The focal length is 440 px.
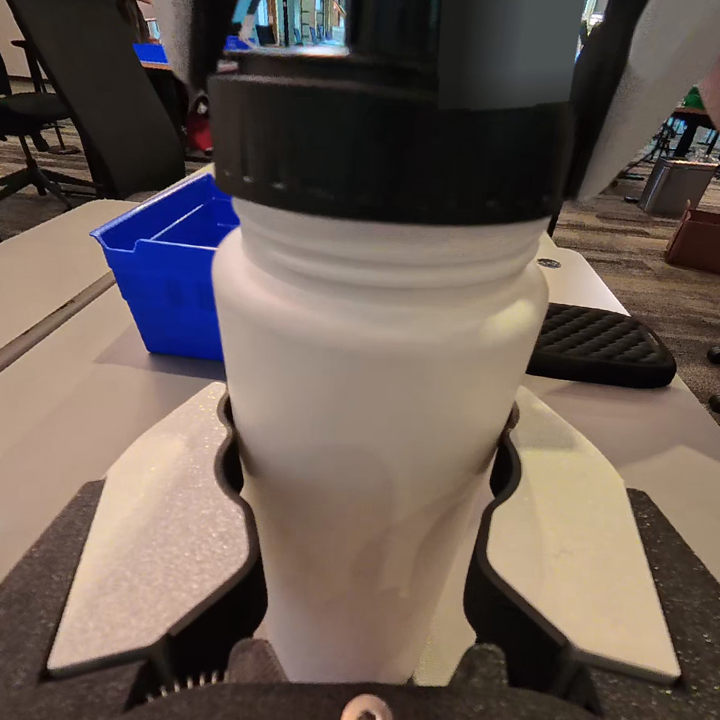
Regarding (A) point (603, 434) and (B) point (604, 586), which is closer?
(B) point (604, 586)

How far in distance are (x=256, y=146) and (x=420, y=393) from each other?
46 mm

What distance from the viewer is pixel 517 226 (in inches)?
2.86

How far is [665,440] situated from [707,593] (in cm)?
33.2

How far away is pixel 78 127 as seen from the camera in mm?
1114

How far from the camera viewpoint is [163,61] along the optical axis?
3.913m

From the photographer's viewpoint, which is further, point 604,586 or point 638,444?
point 638,444

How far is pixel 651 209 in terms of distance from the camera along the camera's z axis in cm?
382.7

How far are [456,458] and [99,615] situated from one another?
6.8 cm

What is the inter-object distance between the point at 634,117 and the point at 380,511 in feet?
0.281

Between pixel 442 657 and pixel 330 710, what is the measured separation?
0.183 meters

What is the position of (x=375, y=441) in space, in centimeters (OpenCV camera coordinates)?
(0.3, 1.6, 8.5)

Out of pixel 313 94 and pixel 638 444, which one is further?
pixel 638 444

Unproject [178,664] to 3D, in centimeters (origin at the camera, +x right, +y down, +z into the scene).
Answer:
(-2.5, 4.3, 5.9)

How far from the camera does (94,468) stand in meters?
0.279

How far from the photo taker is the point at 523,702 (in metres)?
0.046

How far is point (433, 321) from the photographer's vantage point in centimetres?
7.4

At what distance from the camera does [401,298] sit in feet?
0.241

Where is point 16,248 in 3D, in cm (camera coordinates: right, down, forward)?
(-40.5, -12.6, 56.3)

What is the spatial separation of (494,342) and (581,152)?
0.122ft

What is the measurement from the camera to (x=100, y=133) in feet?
3.799
